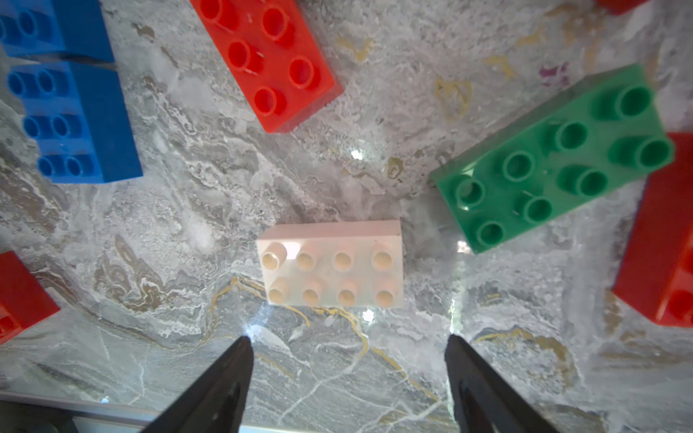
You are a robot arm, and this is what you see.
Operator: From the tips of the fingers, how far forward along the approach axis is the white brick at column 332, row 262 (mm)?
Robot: About 21 mm, forward only.
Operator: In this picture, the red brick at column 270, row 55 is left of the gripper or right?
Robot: I'm going with left.
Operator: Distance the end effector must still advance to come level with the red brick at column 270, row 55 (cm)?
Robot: Around 3.7 cm forward.
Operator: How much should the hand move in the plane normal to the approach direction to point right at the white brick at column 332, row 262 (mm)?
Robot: The gripper should go 7 mm left and 24 mm up.
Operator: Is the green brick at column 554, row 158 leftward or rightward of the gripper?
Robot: Hmm, right.
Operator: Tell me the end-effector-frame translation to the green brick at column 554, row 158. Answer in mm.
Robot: In the end effector's own frame, reaching the green brick at column 554, row 158 takes a move of 67 mm right, 67 mm up and 17 mm forward.
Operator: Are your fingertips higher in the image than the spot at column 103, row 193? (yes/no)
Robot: No.
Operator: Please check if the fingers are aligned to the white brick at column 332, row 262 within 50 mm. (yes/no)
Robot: Yes
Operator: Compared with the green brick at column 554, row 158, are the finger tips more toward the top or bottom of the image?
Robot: The finger tips are nearer the bottom of the image than the green brick at column 554, row 158.
